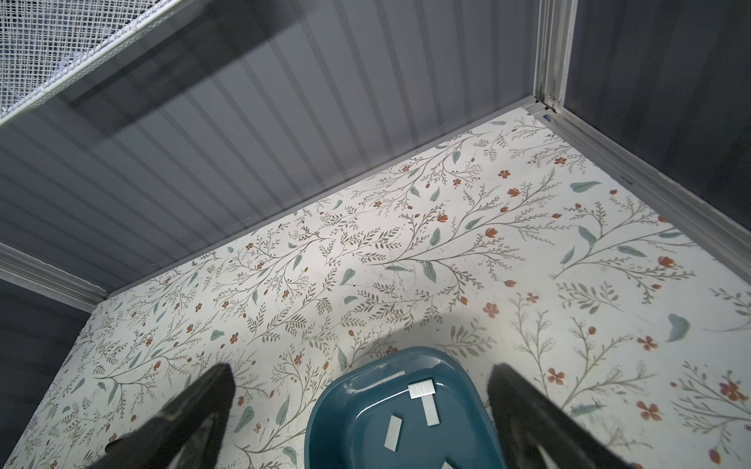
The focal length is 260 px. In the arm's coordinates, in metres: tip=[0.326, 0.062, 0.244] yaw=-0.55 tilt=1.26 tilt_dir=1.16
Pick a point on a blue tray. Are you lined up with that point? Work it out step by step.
Blue tray: pixel (358, 403)
Where the gripper would land, going straight down: (454, 450)
Error right in the image ≈ -0.092 m
Error up in the image ≈ 0.042 m
Image right, in the arm's axes = (cos(yaw), sin(yaw)) = (cos(-0.55), sin(-0.55)) = (0.853, -0.523)
Image up, in the arm's axes = (-sin(yaw), cos(yaw)) = (0.523, 0.853)
Move = error right × image right + error up × image up = -0.092 × (0.853, -0.523) + 0.042 × (0.523, 0.853) = (-0.057, 0.084) m
New position = tip + move = (0.326, 0.062) + (-0.057, 0.084) = (0.269, 0.146) m
Length of the move = √((-0.057)² + 0.084²) = 0.102 m
Lined up (within 0.02 m)? 0.102 ≥ 0.02, so no
